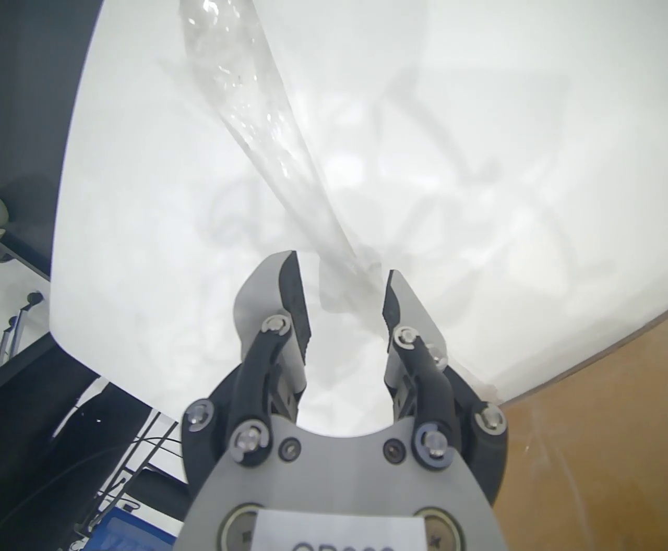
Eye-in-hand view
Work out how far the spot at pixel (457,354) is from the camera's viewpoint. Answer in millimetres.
Around 168 mm.
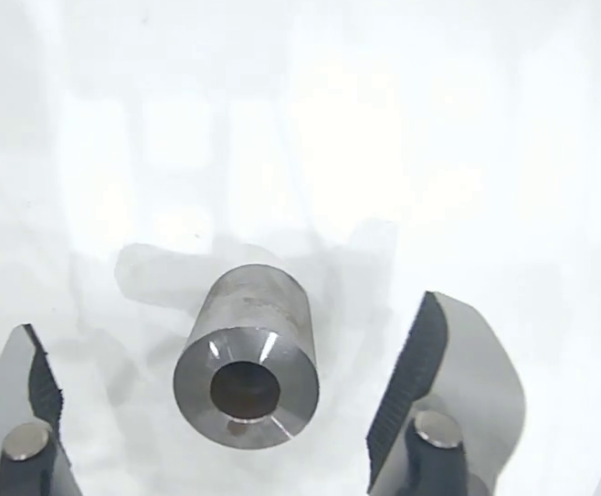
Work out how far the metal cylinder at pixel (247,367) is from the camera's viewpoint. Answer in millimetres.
Around 111 mm.
